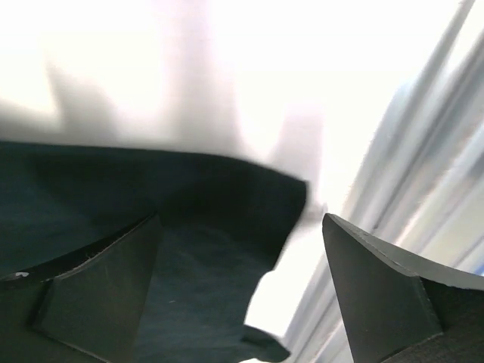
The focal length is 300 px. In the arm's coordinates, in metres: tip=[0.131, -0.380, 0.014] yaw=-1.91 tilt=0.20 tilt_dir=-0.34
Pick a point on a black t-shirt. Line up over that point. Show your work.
Black t-shirt: pixel (114, 205)
Going straight down, the gripper lands at: (240, 212)
Error right in the image ≈ -0.061 m
Error up in the image ≈ 0.009 m
Image right, in the arm's axes = (cos(yaw), sin(yaw)) = (cos(-1.91), sin(-1.91)) = (-0.333, -0.943)
Image up, in the arm's axes = (-sin(yaw), cos(yaw)) = (0.943, -0.333)
Move = error right * image right + error up * image up = -0.061 * (-0.333, -0.943) + 0.009 * (0.943, -0.333) = (0.029, 0.055) m
New position = tip + move = (0.131, -0.380) + (0.029, 0.055) = (0.160, -0.325) m
Length of the move = sqrt(0.029^2 + 0.055^2) = 0.062 m
Lined up to begin with (within 0.02 m)? 0.062 >= 0.02, so no
